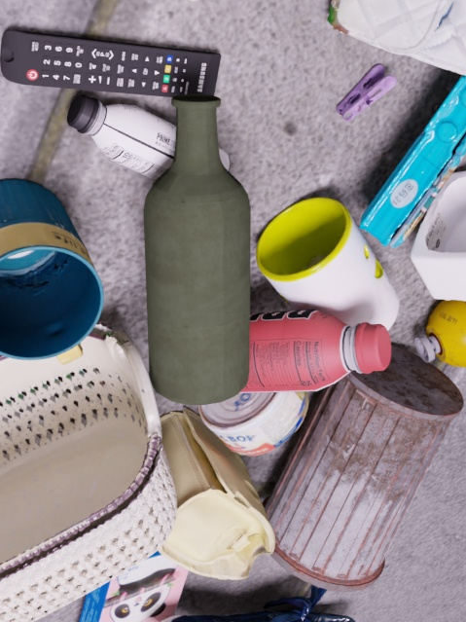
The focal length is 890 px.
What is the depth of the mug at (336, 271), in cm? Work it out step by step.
Edges: (308, 198), (390, 329)
Real size ~ 12.6 cm
Size in pixels = sqrt((390 - 308)**2 + (329 - 198)**2) = 155 px
Distance from the camera = focal length * real size / size in pixels = 890 * 12.6 / 155 = 72.3 cm
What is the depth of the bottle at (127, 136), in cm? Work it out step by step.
Edges: (69, 107), (173, 160)
Real size ~ 8.1 cm
Size in pixels = sqrt((173 - 69)**2 + (160 - 107)**2) = 117 px
Distance from the camera = focal length * real size / size in pixels = 890 * 8.1 / 117 = 61.6 cm
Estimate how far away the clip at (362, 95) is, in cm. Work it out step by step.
Edges: (339, 114), (386, 67)
Real size ~ 5.1 cm
Size in pixels = sqrt((386 - 339)**2 + (114 - 67)**2) = 66 px
Distance from the camera = focal length * real size / size in pixels = 890 * 5.1 / 66 = 68.8 cm
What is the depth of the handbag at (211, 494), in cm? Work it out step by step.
Edges: (196, 414), (198, 574)
Real size ~ 13.7 cm
Size in pixels = sqrt((198 - 196)**2 + (574 - 414)**2) = 160 px
Distance from the camera = focal length * real size / size in pixels = 890 * 13.7 / 160 = 76.2 cm
